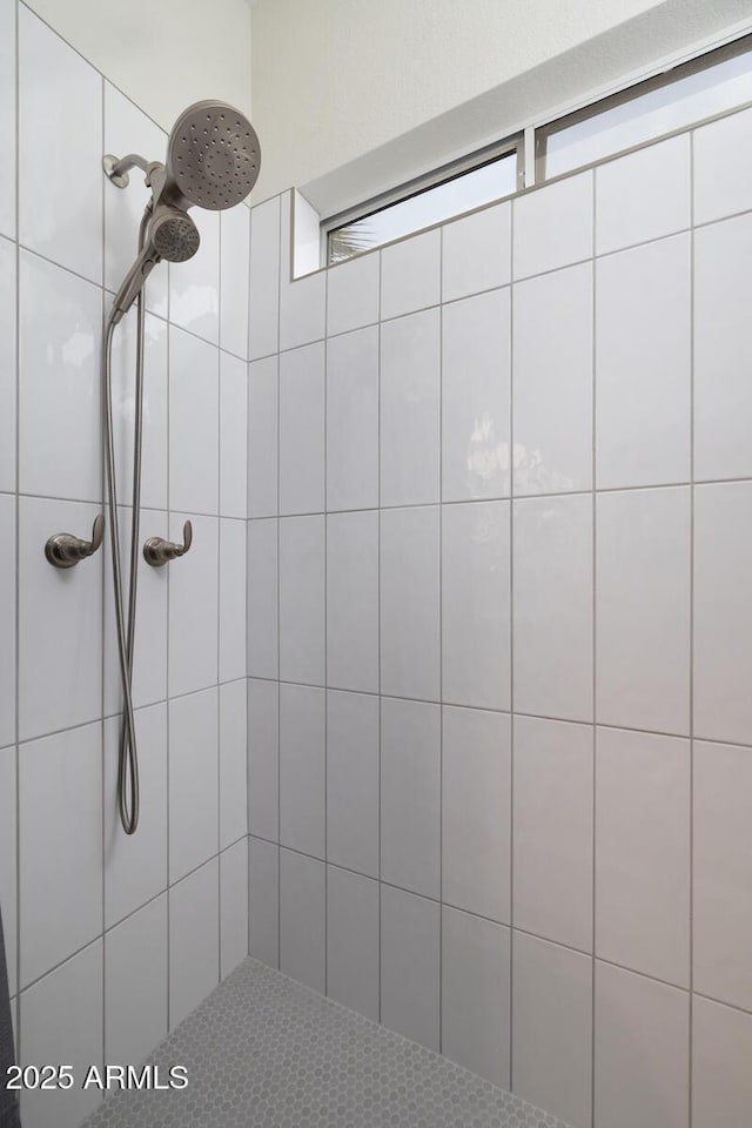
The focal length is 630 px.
- The shower head @ <187, 183>, length end to end?
- About 0.372 m
- What does the large round shower head @ <213, 155> measure across?
- About 0.163 m
- Estimate the real-world distance between the large round shower head @ <213, 155> and the flexible metal shower hose @ <116, 565>.
- About 0.661 m
